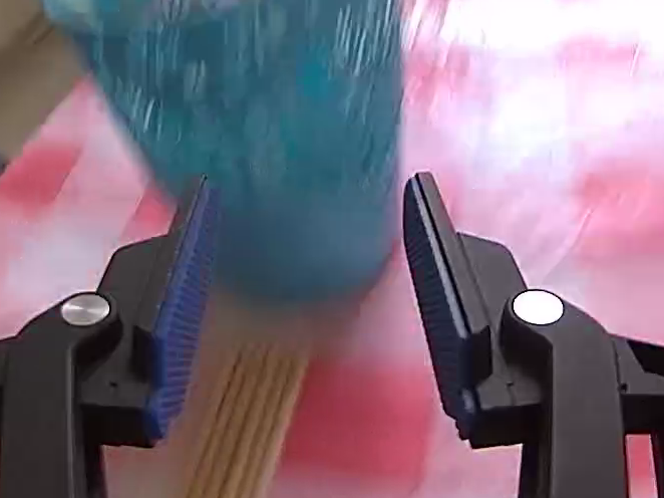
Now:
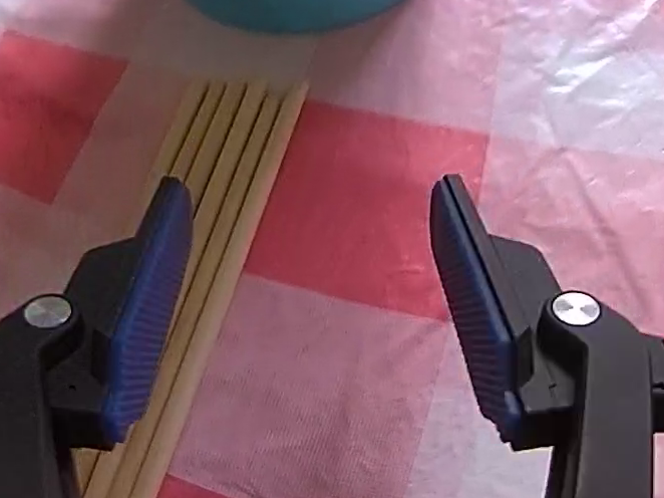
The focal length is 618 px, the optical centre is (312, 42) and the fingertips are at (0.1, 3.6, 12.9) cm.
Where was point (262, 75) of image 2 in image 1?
[277, 344]
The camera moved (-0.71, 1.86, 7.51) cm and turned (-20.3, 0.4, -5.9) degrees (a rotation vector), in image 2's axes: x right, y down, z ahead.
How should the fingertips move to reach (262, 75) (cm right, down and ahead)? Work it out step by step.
Match in image 1: (277, 344)
Lens distortion: too large to triangulate
Depth by eye ≈ 18.0 cm
Right of the camera = (x − centre x) × depth / focal length = (262 − 312) × 18.0 / 618 = -1.5 cm
Down from the camera = (y − centre y) × depth / focal length = (75 − 42) × 18.0 / 618 = 1.0 cm
Offset = (right, down, depth) − fingertips = (-1.5, 1.0, 18.0) − (0.1, 3.6, 12.9) = (-1.6, -2.6, 5.1) cm
Would the fingertips close on that exact spot? no
